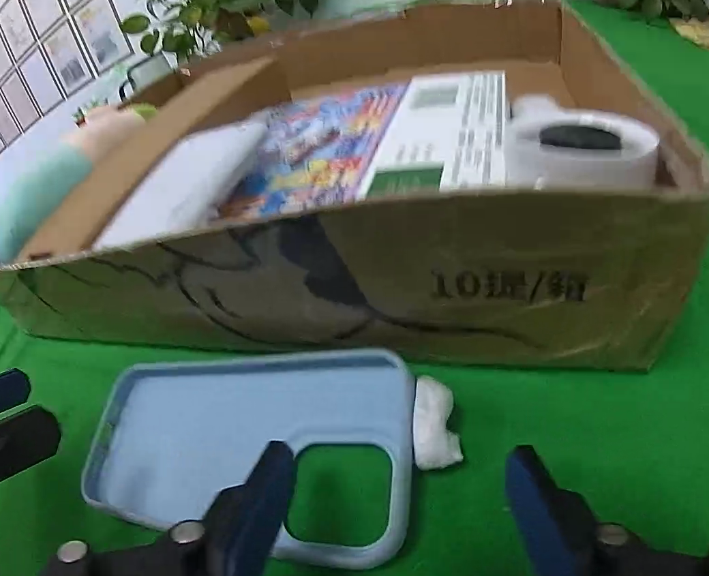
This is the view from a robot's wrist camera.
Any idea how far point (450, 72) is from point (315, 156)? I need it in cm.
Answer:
approximately 22.2 centimetres
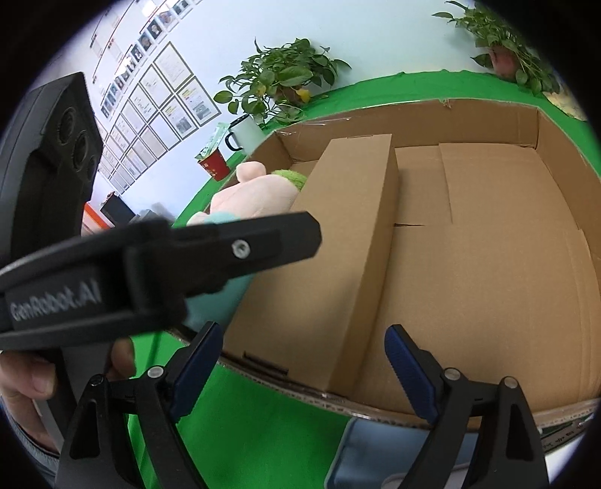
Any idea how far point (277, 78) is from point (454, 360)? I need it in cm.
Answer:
approximately 89.0 centimetres
